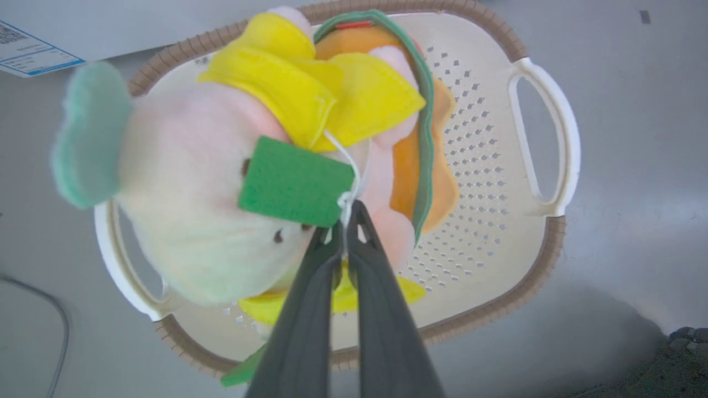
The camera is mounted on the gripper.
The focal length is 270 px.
Between the spot at (186, 339) and the spot at (639, 167), how much farther out is the latter? Around 178 mm
Work out how far the spot at (68, 234) is from the camera's viewpoint. Around 328 mm
From the viewpoint of this shot, is the spot at (633, 25) under 800 mm away? (Y/N) Y
Measure the spot at (611, 216) to the spot at (633, 25), straight line. Around 283 mm
How far from the camera would you say the spot at (454, 131) is? Around 289 mm
Looking at this photo, what's the depth of the spot at (555, 300)? Around 353 mm
